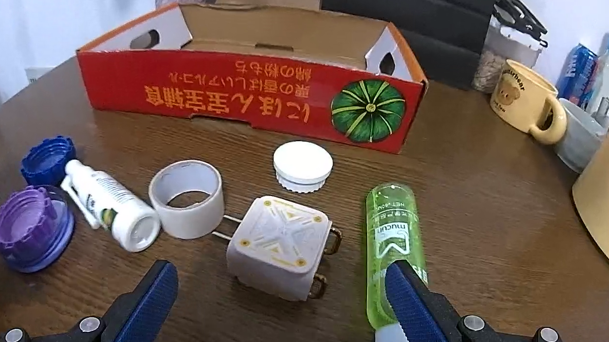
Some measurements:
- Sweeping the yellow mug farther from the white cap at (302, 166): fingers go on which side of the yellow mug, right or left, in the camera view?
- Left
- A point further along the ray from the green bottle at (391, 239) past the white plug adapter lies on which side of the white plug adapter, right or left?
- Left
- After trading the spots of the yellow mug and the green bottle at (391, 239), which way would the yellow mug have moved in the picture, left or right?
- Left
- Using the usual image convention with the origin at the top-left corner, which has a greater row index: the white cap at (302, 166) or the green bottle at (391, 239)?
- The green bottle
